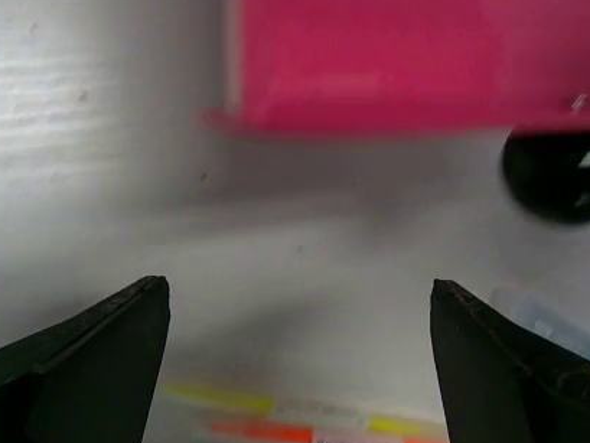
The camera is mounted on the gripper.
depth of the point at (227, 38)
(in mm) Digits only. 225
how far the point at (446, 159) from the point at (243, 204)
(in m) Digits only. 0.103
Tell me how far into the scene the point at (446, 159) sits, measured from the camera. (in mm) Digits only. 269
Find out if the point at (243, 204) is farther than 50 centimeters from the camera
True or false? false
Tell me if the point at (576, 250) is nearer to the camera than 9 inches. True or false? false
